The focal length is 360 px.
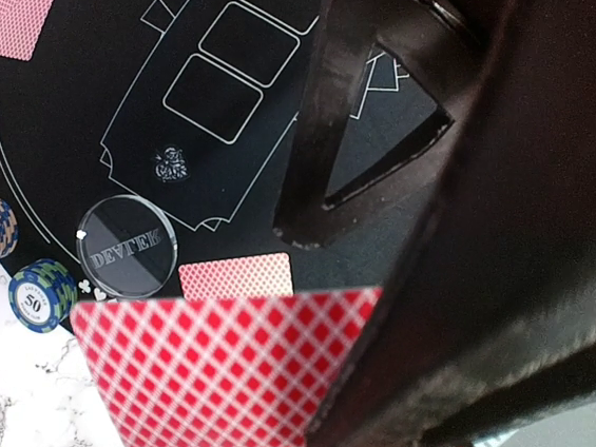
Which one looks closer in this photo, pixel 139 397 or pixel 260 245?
pixel 139 397

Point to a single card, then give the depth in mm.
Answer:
(237, 275), 198 mm

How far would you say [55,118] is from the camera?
169 mm

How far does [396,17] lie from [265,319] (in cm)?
7.3

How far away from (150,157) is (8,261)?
0.127 meters

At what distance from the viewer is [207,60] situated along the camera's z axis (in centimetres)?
17.2

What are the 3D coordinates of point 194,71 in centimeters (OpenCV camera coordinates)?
(-5.5, -8.1, 17.3)

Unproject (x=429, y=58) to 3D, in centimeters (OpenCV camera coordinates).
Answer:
(3.2, -4.1, 7.8)

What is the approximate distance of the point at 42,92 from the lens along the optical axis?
0.164 metres

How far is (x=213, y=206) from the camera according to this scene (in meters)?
0.189

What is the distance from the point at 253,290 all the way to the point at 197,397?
156 mm

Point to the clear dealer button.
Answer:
(127, 246)

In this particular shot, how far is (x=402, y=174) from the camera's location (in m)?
0.095

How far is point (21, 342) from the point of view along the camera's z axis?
0.197 metres

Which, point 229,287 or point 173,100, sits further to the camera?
point 229,287

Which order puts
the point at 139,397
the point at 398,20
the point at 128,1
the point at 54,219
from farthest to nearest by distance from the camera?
the point at 54,219, the point at 128,1, the point at 398,20, the point at 139,397

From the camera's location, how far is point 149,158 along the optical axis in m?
0.180

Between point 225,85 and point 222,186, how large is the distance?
54 mm

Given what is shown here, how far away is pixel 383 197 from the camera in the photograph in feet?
0.321
